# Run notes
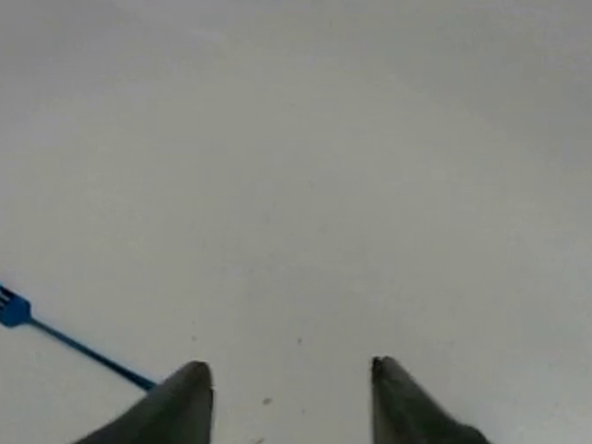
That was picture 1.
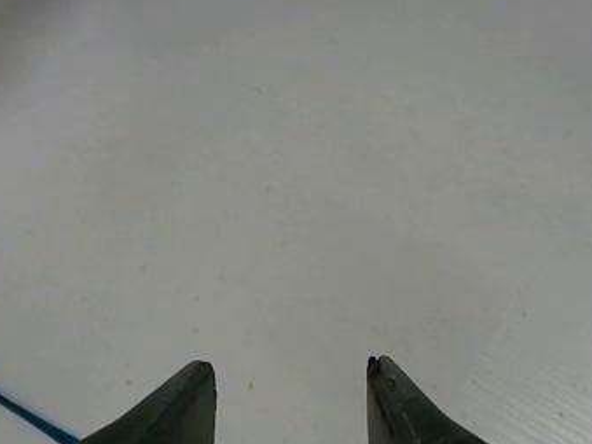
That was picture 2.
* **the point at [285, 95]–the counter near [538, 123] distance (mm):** 165
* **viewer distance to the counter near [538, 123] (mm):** 425
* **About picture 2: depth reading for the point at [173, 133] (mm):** 478
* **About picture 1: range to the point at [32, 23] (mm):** 675
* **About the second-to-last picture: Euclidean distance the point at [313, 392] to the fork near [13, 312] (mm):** 225
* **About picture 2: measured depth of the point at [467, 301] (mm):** 376
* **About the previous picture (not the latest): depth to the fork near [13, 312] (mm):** 493
